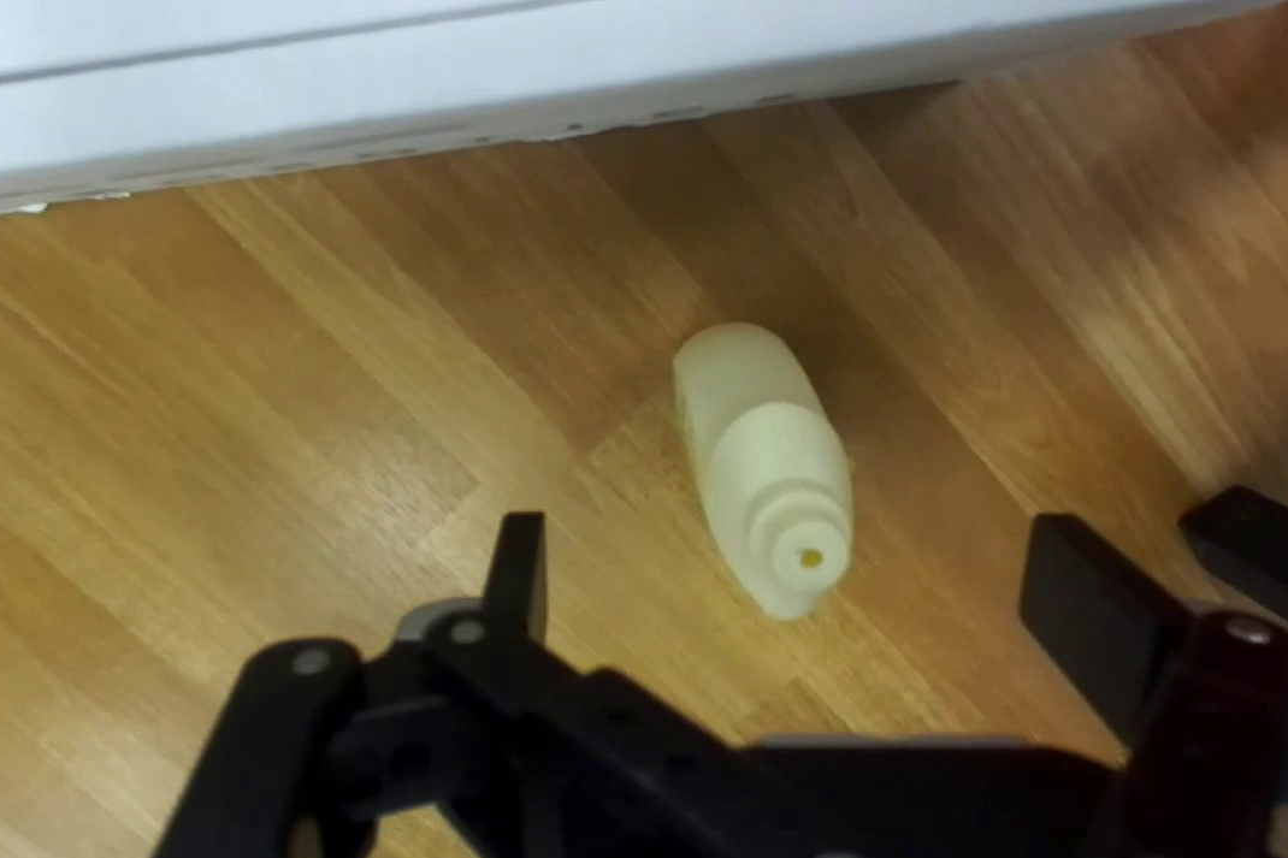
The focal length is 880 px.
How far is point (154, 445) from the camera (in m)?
0.23
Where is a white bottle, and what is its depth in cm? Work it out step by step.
Pixel: (763, 459)
Edges: (697, 491), (843, 445)
Size in the image = sqrt((843 - 697)**2 + (491 - 445)**2) = 153 px
True size ~ 2.9 cm
Distance from the camera = focal length * true size / size in the image = 880 * 2.9 / 153 = 16.7 cm
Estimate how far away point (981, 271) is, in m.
0.23
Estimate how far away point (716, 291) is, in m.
0.23
